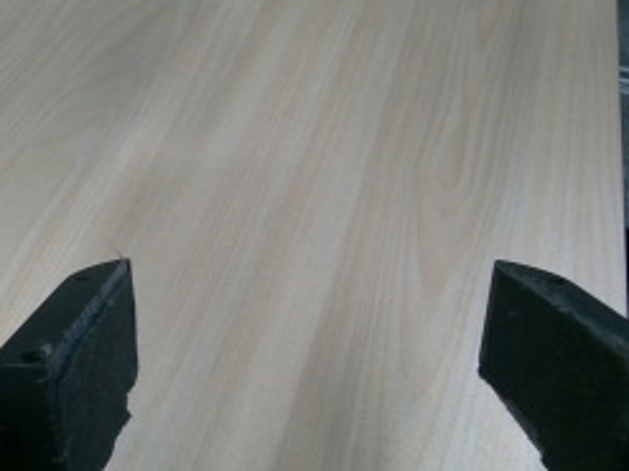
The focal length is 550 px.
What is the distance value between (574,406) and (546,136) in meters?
0.205

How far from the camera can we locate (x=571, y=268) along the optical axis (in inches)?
8.72

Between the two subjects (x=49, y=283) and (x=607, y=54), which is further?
(x=607, y=54)

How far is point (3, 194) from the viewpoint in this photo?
229mm

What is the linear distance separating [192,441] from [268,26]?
223 millimetres

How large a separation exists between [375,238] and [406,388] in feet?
0.205

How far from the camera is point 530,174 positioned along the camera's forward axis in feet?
0.817

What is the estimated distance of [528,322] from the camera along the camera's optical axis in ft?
0.307

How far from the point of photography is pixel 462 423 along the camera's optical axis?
18.3 centimetres

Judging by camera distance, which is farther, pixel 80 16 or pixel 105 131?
pixel 80 16

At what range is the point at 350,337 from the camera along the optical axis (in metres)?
0.199

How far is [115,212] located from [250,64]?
11.0 cm

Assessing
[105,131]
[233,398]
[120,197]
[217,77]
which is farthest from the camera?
[217,77]

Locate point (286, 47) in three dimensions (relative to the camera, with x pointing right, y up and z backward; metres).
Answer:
(-0.016, 0.098, -0.294)

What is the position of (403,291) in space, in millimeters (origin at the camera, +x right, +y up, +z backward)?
(33, -21, -212)

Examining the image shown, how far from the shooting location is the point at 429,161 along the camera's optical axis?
0.251 metres

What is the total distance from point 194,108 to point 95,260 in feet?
0.306

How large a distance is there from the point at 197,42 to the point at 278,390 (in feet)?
0.645

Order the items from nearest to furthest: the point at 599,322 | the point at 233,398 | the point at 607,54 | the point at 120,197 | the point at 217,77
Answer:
the point at 599,322 → the point at 233,398 → the point at 120,197 → the point at 217,77 → the point at 607,54

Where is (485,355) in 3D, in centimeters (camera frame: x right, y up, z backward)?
(3.3, -2.4, -11.1)

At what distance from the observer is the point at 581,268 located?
22.2cm

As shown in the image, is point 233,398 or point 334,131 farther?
point 334,131

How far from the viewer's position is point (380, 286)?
212 millimetres
